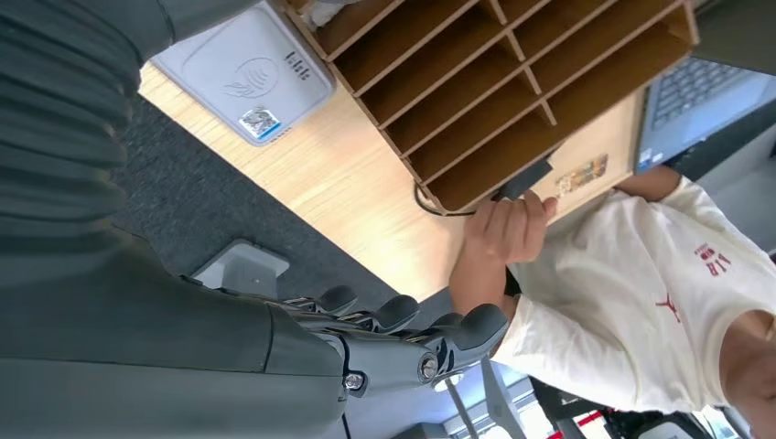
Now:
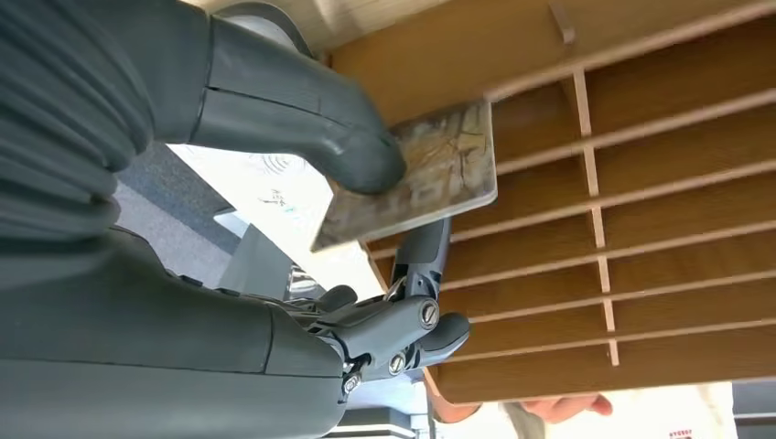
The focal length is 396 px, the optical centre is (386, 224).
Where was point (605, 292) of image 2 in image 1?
[521, 60]
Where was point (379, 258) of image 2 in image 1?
[361, 93]
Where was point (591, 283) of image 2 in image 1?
[512, 63]
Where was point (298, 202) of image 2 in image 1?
[282, 117]
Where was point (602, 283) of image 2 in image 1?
[516, 52]
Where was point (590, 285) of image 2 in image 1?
[512, 65]
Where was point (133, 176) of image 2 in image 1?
hidden
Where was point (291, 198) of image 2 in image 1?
[275, 113]
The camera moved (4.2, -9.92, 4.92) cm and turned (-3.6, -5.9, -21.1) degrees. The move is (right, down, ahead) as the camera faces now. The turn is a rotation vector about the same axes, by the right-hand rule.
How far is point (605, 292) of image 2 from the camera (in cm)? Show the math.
Match in image 1: (521, 60)
Lens distortion: small
Corrected for the turn = (521, 60) rotated by (3.6, 5.9, 21.1) degrees = (631, 94)
Disparity in y = 94 − 292 = -198 px
Pixels from centre = 94 − 224 = -130 px
Depth = (focal length × move down − pixels from centre × move ahead) / disparity = (396 × (-9.92) − (-130) × 4.92) / (-198) = (-3928.32 − (-639.6)) / (-198) = -3288.72 / (-198) = 16.6 cm
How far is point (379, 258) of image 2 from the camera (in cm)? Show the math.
Match in image 1: (361, 93)
Lens distortion: small
Corrected for the turn = (361, 93) rotated by (3.6, 5.9, 21.1) degrees = (456, 72)
Disparity in y = 72 − 258 = -186 px
Pixels from centre = 72 − 224 = -152 px
Depth = (focal length × move down − pixels from centre × move ahead) / disparity = (396 × (-9.92) − (-152) × 4.92) / (-186) = (-3928.32 − (-747.84)) / (-186) = -3180.48 / (-186) = 17.1 cm
